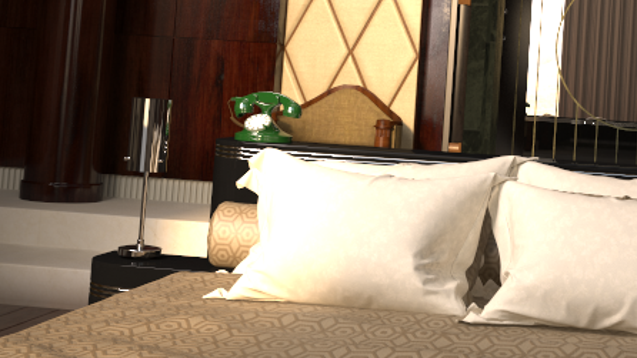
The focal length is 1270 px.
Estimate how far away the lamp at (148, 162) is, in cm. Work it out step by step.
Edge pixels: (151, 98), (139, 258)
True span ≈ 39.9 cm
Span in pixels = √((151 − 139)² + (258 − 98)²) = 160 px
Depth = focal length × true span ÷ span in pixels = 1270 × 39.9 ÷ 160 = 316.7 cm
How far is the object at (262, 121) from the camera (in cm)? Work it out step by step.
Edge pixels: (229, 111), (302, 111)
True span ≈ 19.3 cm
Span in pixels = 302 − 229 = 73 px
Depth = focal length × true span ÷ span in pixels = 1270 × 19.3 ÷ 73 = 335.8 cm
